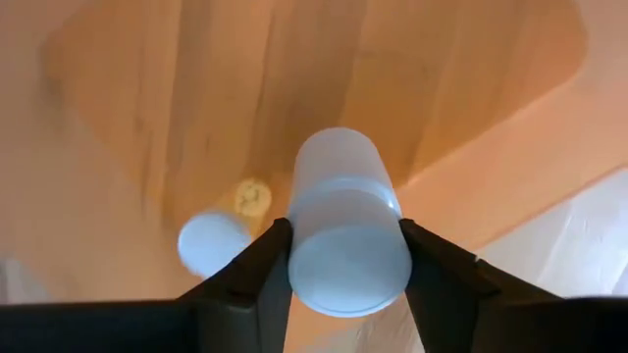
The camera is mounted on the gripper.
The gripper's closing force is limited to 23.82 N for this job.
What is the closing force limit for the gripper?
The closing force limit is 23.82 N.
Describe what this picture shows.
A blurry view from above of a black gripper around a white cylindrical object, with a wooden surface below.
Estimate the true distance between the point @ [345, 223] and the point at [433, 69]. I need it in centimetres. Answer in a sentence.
It's about 10.4 centimeters.
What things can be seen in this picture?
White cylindrical objects, wooden board, black gripper fingers
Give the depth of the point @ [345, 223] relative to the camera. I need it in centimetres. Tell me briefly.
8.2 centimeters, roughly.
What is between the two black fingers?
A white cylindrical object
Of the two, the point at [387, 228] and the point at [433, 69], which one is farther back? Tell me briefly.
Farther: the point at [433, 69]
